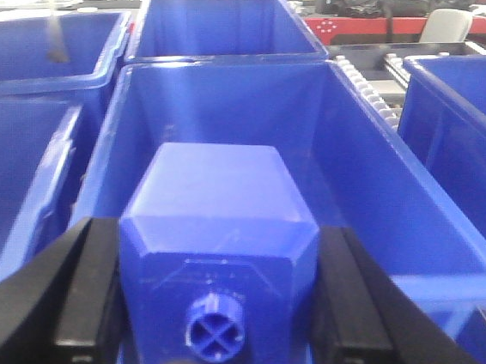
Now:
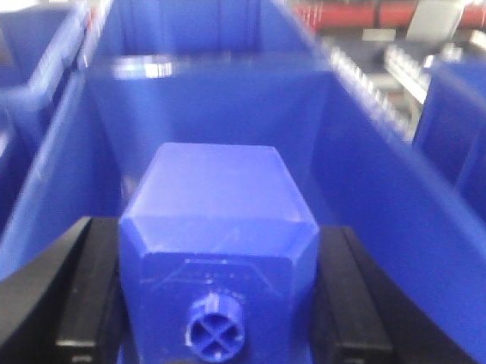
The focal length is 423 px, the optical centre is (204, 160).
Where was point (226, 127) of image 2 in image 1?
[241, 111]
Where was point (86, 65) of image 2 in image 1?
[131, 59]
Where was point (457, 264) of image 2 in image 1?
[405, 198]
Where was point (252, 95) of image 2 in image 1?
[264, 85]
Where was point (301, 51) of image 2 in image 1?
[307, 50]
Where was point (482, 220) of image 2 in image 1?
[445, 185]
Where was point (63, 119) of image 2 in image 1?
[117, 97]
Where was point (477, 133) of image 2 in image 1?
[442, 115]
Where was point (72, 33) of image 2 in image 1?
[119, 34]
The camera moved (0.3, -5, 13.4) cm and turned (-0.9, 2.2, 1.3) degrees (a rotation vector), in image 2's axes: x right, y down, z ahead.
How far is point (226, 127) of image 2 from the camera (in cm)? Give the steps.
Match in image 1: (241, 111)
Lens distortion: small
Without the rotation = (241, 111) rotated by (0.9, -2.2, -1.3) degrees = (224, 104)
Shift in y = 104 − 127 = -23 px
Pixels from centre = 104 − 160 = -56 px
Depth = (focal length × move down − pixels from centre × move ahead) ÷ shift = (423 × (-5) − (-56) × 13.4) ÷ (-23) = (-2115 − (-750.4)) ÷ (-23) = -1364.6 ÷ (-23) = 59.3 cm
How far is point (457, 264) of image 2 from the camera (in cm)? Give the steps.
Match in image 1: (405, 198)
Lens distortion: small
Without the rotation = (405, 198) rotated by (0.9, -2.2, -1.3) degrees = (386, 186)
Shift in y = 186 − 264 = -78 px
Pixels from centre = 186 − 160 = 26 px
Depth = (focal length × move down − pixels from centre × move ahead) ÷ shift = (423 × (-5) − 26 × 13.4) ÷ (-78) = (-2115 − 348.4) ÷ (-78) = -2463.4 ÷ (-78) = 31.6 cm
